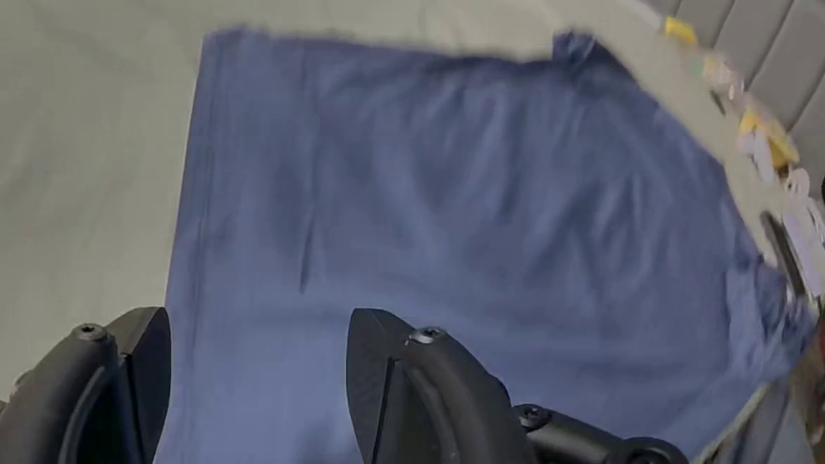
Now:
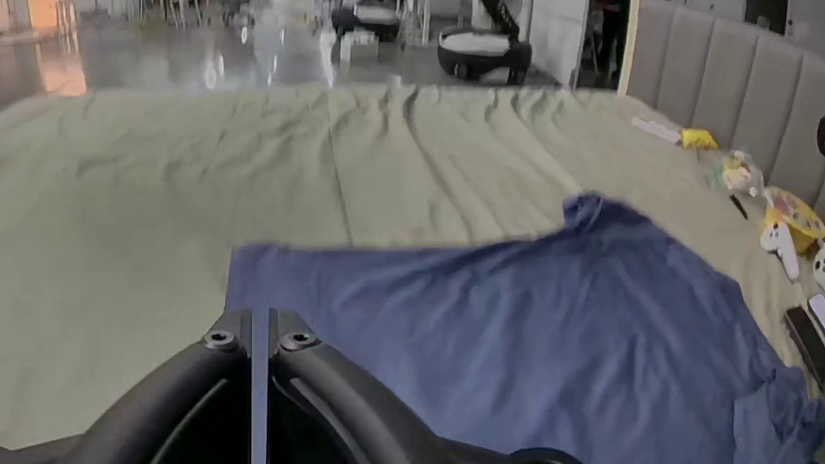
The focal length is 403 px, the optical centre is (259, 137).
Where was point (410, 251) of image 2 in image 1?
[398, 49]
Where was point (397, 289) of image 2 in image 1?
[388, 79]
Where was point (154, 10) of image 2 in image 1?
out of view
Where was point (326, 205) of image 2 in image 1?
[307, 0]
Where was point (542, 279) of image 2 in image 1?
[536, 99]
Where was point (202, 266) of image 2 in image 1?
[172, 49]
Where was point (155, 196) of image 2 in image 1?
out of view
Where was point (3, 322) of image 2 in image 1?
out of view
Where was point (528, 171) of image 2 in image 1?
[515, 5]
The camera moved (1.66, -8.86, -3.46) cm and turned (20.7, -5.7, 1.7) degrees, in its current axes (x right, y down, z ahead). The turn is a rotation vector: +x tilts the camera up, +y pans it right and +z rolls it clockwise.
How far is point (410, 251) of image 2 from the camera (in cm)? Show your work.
In image 1: (398, 49)
Lens distortion: too large to triangulate
Estimated depth: about 45.2 cm
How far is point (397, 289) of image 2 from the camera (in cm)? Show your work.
In image 1: (388, 79)
Lens distortion: too large to triangulate
Estimated depth: about 39.9 cm
